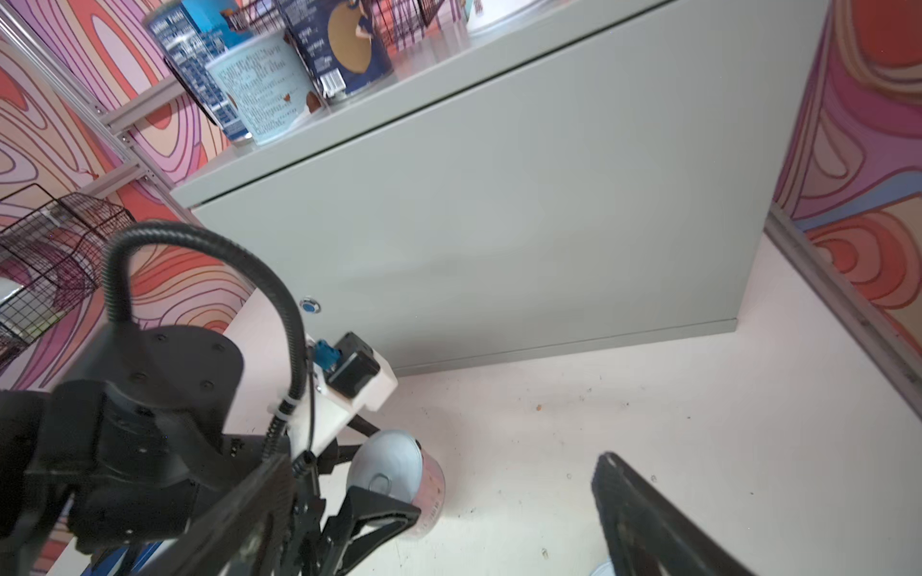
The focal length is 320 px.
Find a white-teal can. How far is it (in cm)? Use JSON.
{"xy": [260, 73], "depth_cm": 26.0}
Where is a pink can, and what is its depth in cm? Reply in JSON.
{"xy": [395, 469], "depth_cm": 28.8}
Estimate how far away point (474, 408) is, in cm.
43.3
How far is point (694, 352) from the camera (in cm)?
37.4
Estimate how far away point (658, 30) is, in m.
0.206
